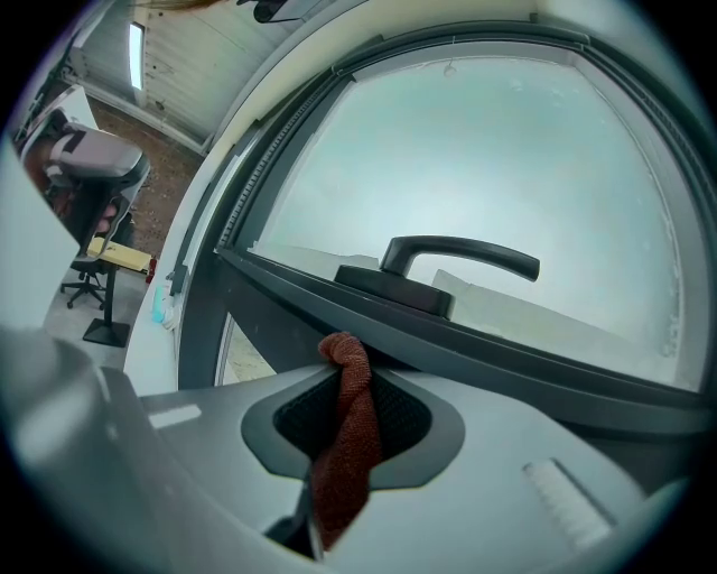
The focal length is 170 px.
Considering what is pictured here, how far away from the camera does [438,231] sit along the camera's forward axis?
17.2 centimetres

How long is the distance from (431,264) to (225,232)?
440 mm

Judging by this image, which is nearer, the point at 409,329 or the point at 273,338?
the point at 409,329

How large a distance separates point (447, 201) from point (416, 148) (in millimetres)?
119

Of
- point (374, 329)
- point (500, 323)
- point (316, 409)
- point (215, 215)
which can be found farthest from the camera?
point (215, 215)

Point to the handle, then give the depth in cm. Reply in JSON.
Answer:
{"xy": [459, 247], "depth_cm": 12.0}

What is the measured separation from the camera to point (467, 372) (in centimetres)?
7.2

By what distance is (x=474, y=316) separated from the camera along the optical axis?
0.446 ft

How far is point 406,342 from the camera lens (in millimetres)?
88

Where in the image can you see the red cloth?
[347, 438]

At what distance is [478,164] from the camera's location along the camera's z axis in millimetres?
160

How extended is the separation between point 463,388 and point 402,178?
24.4 cm

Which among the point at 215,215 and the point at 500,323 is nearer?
the point at 500,323

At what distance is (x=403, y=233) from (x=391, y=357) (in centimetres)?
14.7

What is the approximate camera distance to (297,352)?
5.57 inches

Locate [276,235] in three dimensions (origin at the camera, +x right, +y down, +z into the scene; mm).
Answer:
(-184, -101, 350)

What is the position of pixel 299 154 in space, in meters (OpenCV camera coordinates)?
(-0.169, -0.364, 0.405)

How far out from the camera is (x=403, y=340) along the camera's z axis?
0.09 m

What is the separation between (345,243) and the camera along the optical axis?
9.23 inches
